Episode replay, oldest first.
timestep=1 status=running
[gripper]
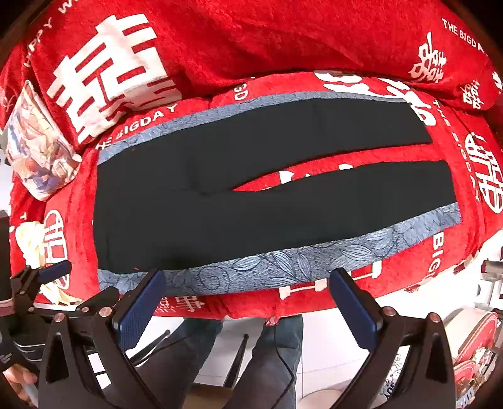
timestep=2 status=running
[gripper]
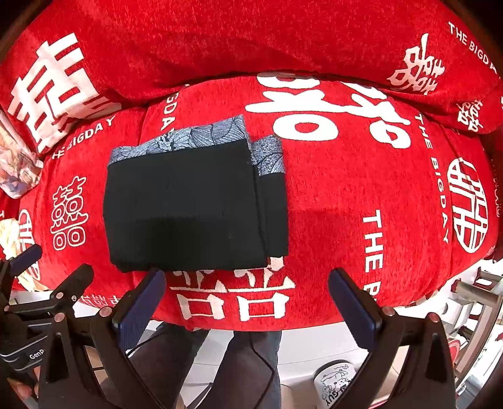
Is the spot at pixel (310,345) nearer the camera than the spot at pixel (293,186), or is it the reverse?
It looks like the spot at pixel (293,186) is nearer.
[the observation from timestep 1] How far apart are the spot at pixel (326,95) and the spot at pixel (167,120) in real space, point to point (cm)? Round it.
About 37 cm apart.
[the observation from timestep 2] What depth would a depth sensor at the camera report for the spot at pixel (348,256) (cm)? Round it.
That's 28 cm.
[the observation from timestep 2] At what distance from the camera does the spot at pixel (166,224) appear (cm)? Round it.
About 24 cm.
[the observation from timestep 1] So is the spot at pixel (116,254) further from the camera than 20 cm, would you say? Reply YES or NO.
YES
